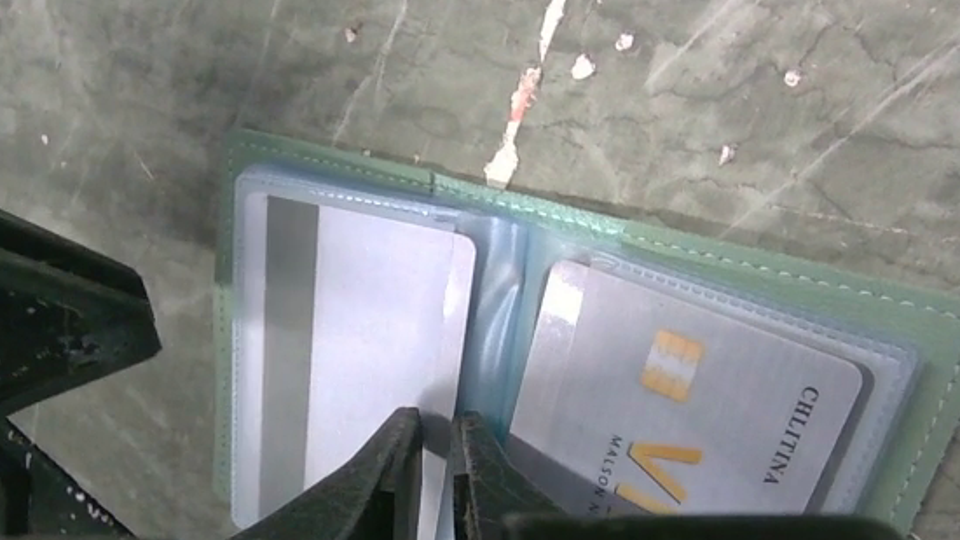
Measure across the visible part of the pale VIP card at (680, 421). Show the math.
Actual size ≈ 5.4 cm
Opposite edges: (526, 372), (827, 468)
Size in pixels = sqrt((827 - 526)^2 + (468 - 372)^2) = 316 px
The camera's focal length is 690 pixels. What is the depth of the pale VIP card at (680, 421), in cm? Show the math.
Distance = focal length * actual size / size in pixels = 690 * 5.4 / 316 = 11.8 cm
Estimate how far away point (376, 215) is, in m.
0.14
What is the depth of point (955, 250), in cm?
10.4
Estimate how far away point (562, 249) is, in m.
0.13
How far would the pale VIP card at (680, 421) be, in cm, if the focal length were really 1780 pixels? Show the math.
Distance = focal length * actual size / size in pixels = 1780 * 5.4 / 316 = 30.4 cm
